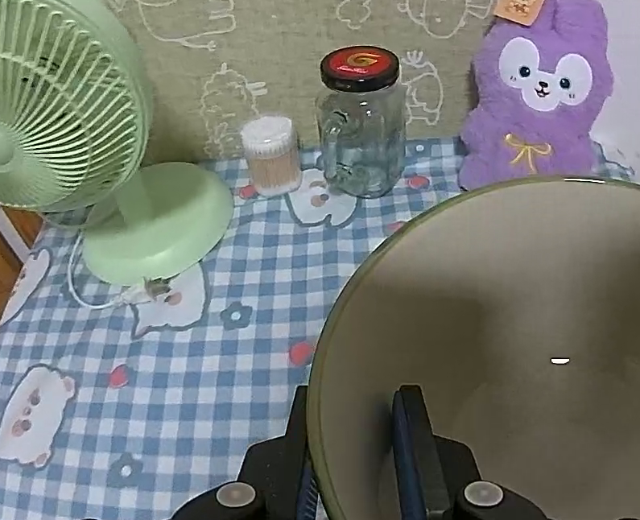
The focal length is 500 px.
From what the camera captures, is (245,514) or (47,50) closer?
(245,514)

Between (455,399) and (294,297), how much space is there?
29.9 centimetres

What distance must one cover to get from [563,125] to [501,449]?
36.9 centimetres

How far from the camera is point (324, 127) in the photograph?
44.6cm

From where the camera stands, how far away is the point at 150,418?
14.31 inches

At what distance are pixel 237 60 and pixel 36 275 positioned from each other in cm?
31.5

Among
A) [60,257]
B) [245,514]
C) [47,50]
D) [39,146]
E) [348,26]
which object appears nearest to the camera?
[245,514]

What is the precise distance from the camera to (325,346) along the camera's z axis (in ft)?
0.350

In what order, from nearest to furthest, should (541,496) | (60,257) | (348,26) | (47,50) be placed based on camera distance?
(541,496), (47,50), (348,26), (60,257)

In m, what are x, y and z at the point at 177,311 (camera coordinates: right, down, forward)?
(-0.128, 0.045, 0.431)

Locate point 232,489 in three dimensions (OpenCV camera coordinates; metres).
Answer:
(-0.016, 0.039, 0.078)

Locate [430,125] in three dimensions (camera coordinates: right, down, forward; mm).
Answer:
(124, -153, 540)

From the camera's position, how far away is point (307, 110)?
1.730ft

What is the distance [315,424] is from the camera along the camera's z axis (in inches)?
3.65

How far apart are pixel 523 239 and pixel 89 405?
14.73 inches

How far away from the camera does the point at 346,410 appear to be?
0.103m

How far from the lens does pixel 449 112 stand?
0.524m

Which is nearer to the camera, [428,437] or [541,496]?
[428,437]

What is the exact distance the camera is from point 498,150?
440mm

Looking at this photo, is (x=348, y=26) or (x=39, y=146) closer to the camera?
(x=39, y=146)

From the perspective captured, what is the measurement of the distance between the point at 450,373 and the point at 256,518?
0.260 ft

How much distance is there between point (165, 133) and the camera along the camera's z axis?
54.5cm

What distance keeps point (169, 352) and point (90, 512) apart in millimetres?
152
